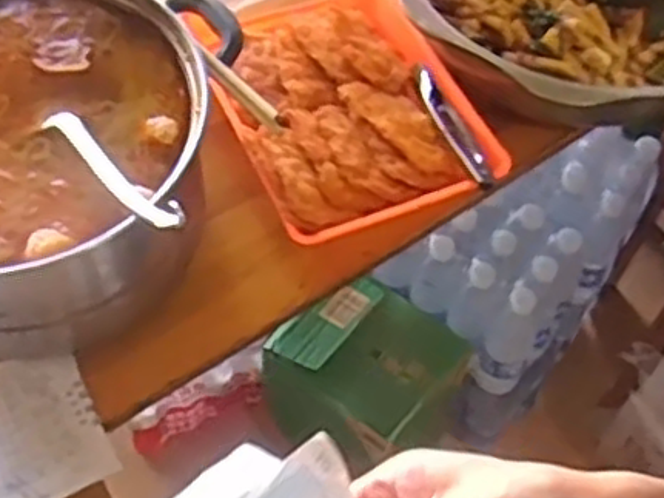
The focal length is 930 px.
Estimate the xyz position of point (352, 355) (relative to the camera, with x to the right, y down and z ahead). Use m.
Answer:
(0.027, 0.142, 1.224)

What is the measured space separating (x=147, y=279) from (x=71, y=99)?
5.72 inches

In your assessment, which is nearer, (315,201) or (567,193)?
(315,201)

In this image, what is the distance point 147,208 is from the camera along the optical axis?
612 mm

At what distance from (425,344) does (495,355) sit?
10.1 centimetres

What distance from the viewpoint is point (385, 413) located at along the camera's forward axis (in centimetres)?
117.6

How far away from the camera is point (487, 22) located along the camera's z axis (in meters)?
0.863

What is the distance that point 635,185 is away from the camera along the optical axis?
1295 mm

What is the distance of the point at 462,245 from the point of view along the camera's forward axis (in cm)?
123.8

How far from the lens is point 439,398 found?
1175 mm

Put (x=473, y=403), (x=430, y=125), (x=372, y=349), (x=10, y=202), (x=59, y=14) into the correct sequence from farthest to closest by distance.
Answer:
(x=473, y=403)
(x=372, y=349)
(x=430, y=125)
(x=59, y=14)
(x=10, y=202)

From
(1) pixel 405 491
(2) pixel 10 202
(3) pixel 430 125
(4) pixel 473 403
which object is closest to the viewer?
(1) pixel 405 491

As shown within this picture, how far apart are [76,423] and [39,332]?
0.077 m

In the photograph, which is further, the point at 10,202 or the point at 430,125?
the point at 430,125

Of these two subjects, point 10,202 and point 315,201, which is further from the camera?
point 315,201

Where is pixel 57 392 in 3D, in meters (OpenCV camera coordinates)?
(-0.211, 0.111, 0.714)

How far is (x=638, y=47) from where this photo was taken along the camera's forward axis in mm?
877

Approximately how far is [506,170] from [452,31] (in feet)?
0.429

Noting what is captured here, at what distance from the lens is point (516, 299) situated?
1.188m

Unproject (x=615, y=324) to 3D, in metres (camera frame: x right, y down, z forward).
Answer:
(0.487, 0.130, 1.579)

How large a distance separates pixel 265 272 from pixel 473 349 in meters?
0.556

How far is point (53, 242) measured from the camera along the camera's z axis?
24.62 inches

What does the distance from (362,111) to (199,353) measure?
26.1cm
